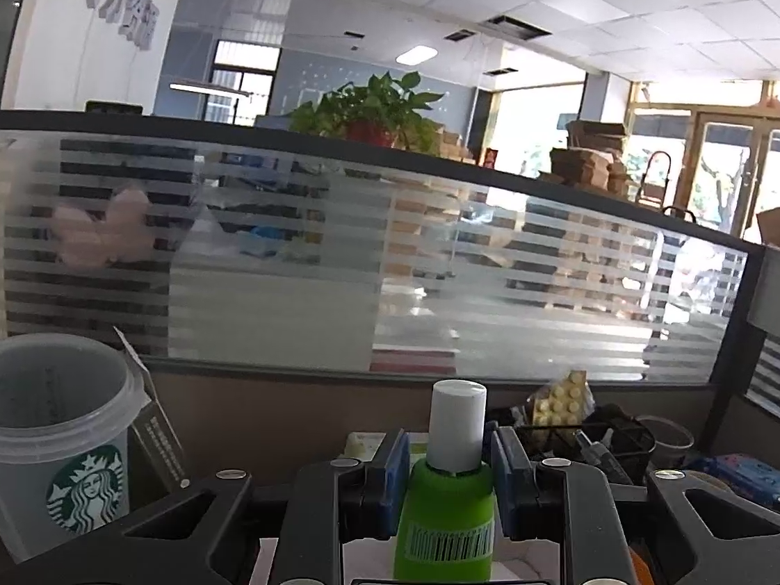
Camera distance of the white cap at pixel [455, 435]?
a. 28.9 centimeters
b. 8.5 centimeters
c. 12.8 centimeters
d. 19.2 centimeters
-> c.
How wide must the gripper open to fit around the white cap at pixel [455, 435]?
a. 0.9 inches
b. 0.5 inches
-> b.
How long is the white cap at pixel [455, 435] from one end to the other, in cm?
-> 2.4 centimeters.
